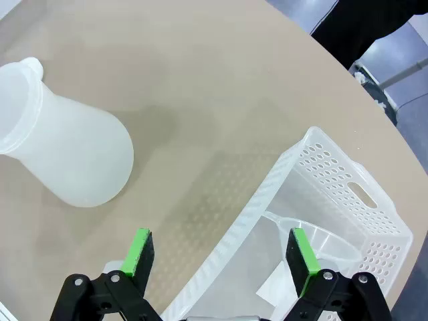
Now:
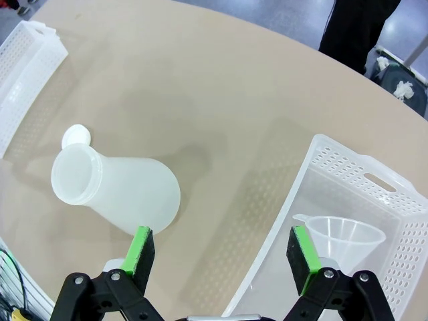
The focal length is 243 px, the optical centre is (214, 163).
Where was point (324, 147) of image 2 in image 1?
[315, 143]
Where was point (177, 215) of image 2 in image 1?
[125, 187]
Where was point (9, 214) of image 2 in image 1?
out of view
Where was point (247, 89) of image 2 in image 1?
[235, 59]
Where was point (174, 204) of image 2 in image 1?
[124, 174]
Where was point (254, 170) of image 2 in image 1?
[225, 151]
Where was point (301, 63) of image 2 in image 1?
[299, 49]
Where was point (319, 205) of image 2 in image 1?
[289, 205]
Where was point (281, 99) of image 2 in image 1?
[270, 80]
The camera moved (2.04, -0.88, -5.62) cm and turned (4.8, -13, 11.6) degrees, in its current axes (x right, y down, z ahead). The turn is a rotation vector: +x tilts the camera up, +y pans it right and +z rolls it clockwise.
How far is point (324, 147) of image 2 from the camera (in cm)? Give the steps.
Match in image 1: (315, 143)
Lens distortion: too large to triangulate
Estimated depth: about 26.2 cm
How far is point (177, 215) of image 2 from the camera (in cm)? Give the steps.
Match in image 1: (125, 187)
Lens distortion: too large to triangulate
Estimated depth: about 31.8 cm
